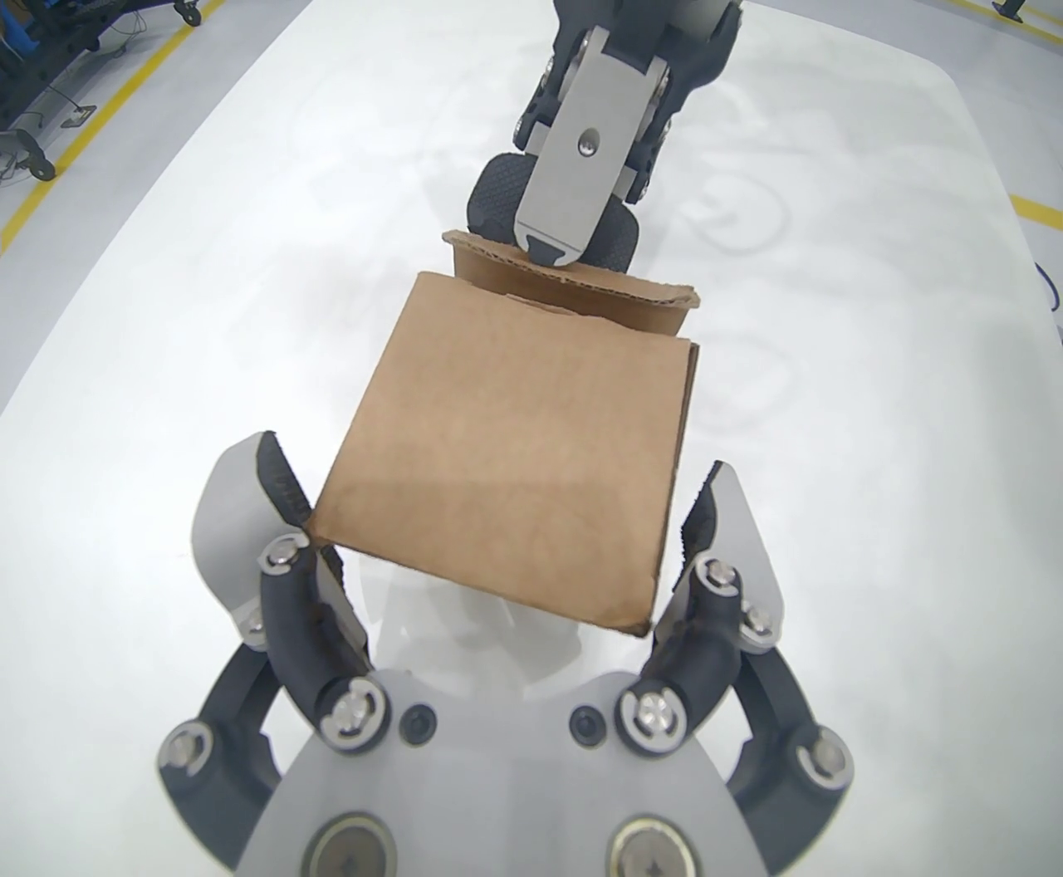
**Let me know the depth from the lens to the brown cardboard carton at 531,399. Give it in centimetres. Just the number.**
10.3

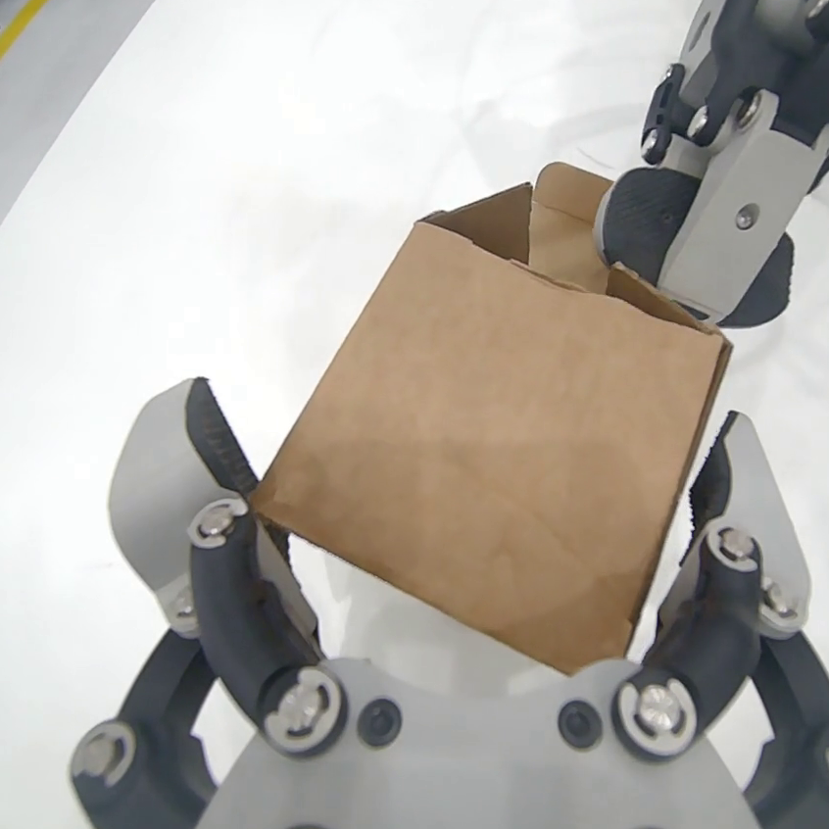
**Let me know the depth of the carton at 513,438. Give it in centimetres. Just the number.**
9.8

